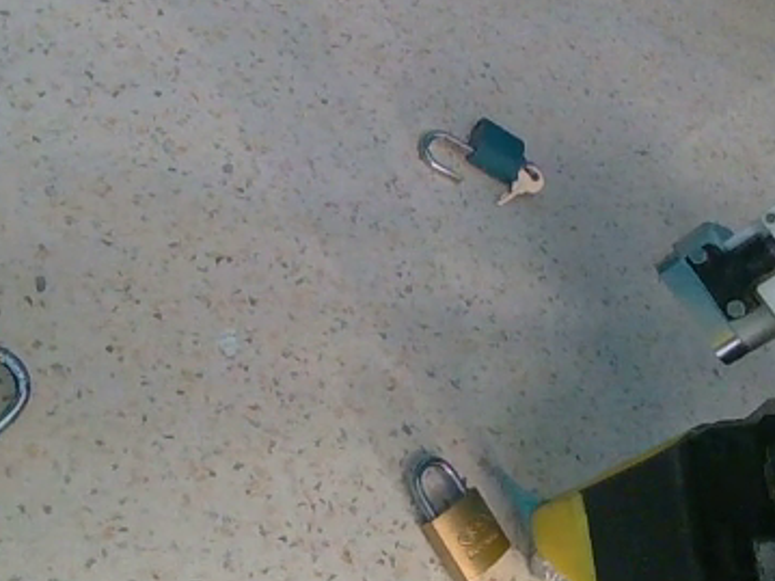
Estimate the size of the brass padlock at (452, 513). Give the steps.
Physical size ~ 4.3 cm
Edge pixels: (420, 460), (485, 569)
Size in the image = sqrt((485 - 420)**2 + (569 - 460)**2) = 127 px
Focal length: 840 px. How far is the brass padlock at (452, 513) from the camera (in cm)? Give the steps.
Depth = focal length * physical size / size in the image = 840 * 4.3 / 127 = 28.4 cm
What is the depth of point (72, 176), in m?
0.286
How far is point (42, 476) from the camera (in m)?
0.238
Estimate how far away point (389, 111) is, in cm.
38.2
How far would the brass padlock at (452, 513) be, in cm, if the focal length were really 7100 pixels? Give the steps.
Depth = focal length * physical size / size in the image = 7100 * 4.3 / 127 = 240.4 cm
